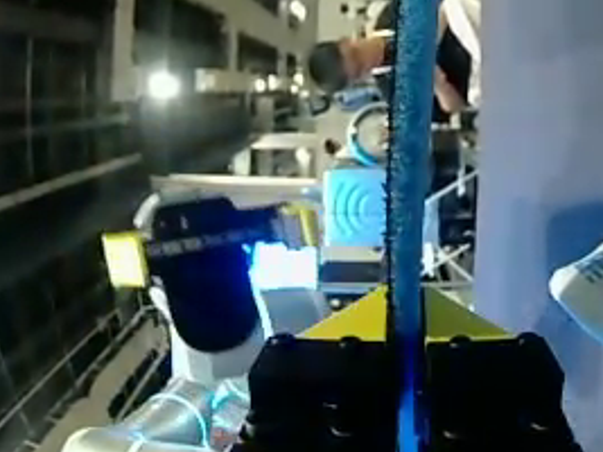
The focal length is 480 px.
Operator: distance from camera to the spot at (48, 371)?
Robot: In this image, the depth of the spot at (48, 371) is roughly 5.80 m.
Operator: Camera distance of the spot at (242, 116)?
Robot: From the lens, the spot at (242, 116) is about 7.37 m away.
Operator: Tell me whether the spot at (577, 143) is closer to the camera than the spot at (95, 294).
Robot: Yes.
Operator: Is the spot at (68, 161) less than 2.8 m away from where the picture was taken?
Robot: No.
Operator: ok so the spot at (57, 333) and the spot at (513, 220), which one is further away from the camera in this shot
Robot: Out of the spot at (57, 333) and the spot at (513, 220), the one further from the camera is the spot at (57, 333).
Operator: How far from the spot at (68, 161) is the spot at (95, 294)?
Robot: distance from the spot at (95, 294) to the spot at (68, 161) is roughly 2.01 m
